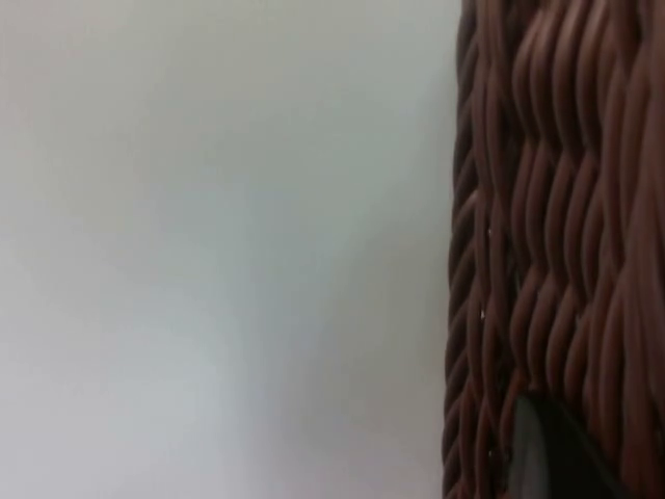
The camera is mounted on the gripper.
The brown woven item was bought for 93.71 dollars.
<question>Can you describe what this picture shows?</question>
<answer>A close-up of brown wicker weave fills the right side, next to a plain, pale, blurry surface, with a dark object at the bottom edge.</answer>
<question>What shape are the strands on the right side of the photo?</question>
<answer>Thin, rounded and wavy</answer>
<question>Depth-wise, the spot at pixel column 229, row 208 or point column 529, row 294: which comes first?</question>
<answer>Point column 529, row 294, I think.</answer>
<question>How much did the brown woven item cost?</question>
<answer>93.71 dollars</answer>
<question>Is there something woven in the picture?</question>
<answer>Yes, there is.</answer>
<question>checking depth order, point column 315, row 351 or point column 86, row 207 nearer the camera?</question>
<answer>Point column 86, row 207 is closest.</answer>
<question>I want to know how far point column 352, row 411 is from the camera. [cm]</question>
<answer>It's about 25.1 cm away.</answer>
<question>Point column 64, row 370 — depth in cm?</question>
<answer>It's roughly 20.9 cm from the lens.</answer>
